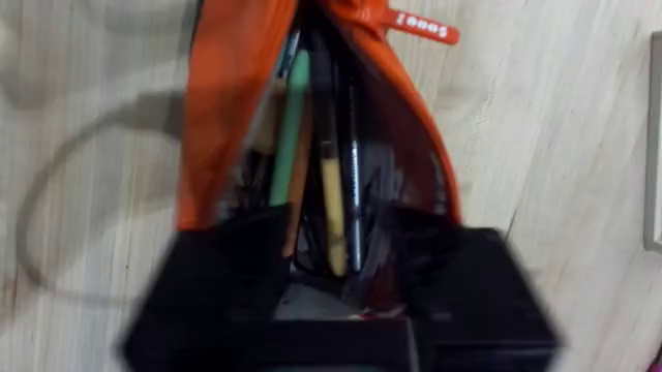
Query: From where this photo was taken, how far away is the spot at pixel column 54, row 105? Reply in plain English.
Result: From the viewpoint of this photo, the spot at pixel column 54, row 105 is 8.5 inches away.
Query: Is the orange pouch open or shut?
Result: The orange pouch is open.
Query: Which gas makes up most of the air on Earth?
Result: Nitrogen
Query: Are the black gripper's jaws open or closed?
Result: Open
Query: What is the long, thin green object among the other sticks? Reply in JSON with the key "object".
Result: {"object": "pen or pencil"}
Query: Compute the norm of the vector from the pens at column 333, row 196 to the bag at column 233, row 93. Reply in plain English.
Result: A string stretched from the pens at column 333, row 196 to the bag at column 233, row 93 would measure 3.1 inches.
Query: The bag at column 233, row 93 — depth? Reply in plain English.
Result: Seen from the camera, the bag at column 233, row 93 lies at a depth of 7.3 inches.
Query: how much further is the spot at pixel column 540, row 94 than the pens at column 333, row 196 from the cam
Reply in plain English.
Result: Compared with the pens at column 333, row 196, the spot at pixel column 540, row 94 is farther from the lens by 2.5 inches.
